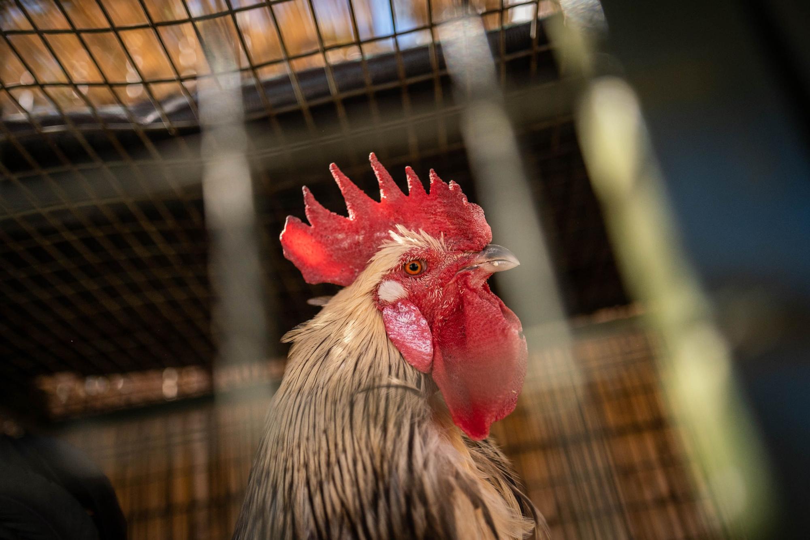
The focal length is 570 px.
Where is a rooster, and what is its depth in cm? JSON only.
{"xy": [393, 377], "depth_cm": 25.2}
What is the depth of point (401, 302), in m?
0.270
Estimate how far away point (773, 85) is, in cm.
15.9
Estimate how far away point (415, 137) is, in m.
0.334
